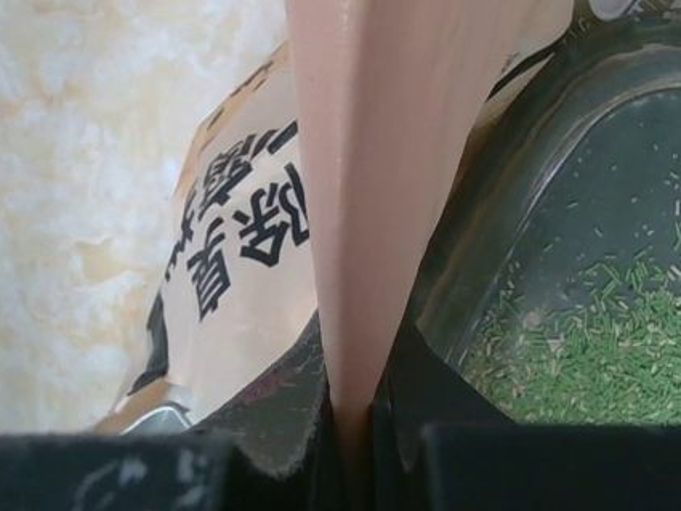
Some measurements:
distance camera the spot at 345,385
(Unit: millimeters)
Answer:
94
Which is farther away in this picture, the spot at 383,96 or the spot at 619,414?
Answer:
spot at 619,414
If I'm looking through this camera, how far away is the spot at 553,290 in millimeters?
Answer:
340
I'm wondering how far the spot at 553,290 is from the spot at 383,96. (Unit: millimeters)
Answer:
264
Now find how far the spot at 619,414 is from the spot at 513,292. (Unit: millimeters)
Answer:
76
